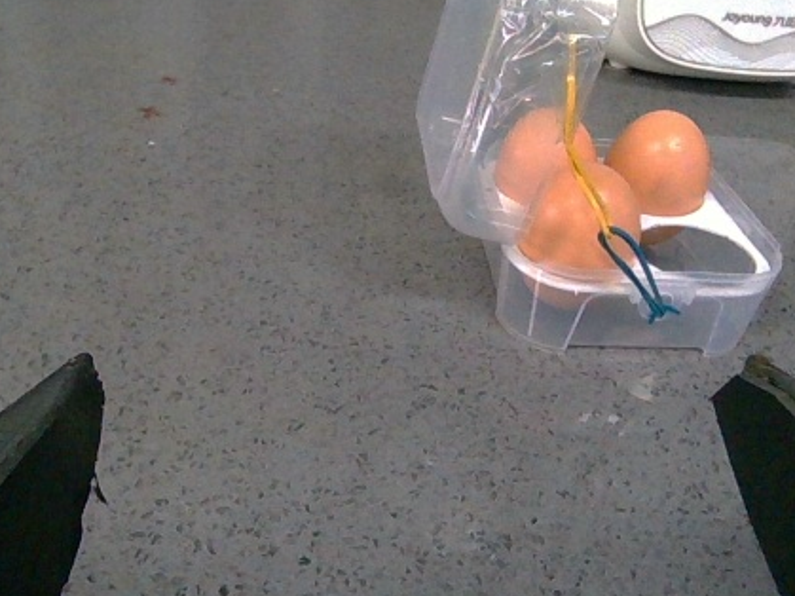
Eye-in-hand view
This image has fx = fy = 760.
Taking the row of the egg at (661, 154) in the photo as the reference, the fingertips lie below it.
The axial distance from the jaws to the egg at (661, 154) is 19.0 cm.
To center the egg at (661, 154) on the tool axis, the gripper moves 11.5 cm right and 5.4 cm down.
